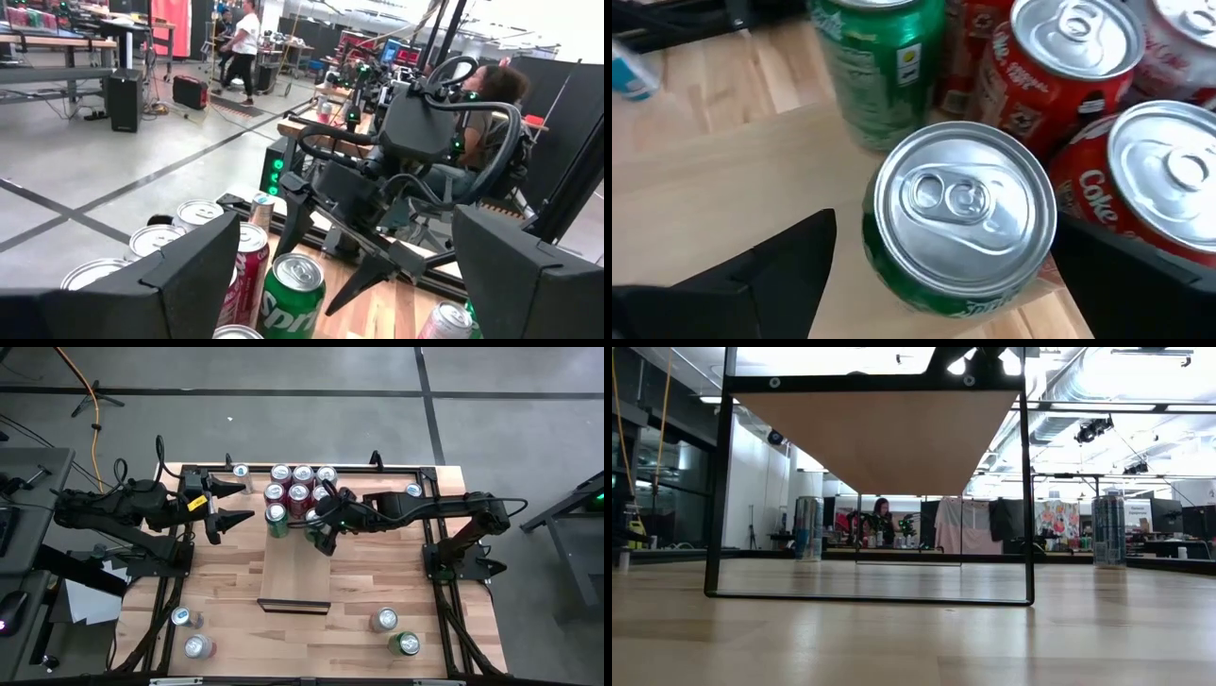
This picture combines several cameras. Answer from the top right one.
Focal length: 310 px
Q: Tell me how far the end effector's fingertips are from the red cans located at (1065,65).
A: My estimate: 7.3 centimetres.
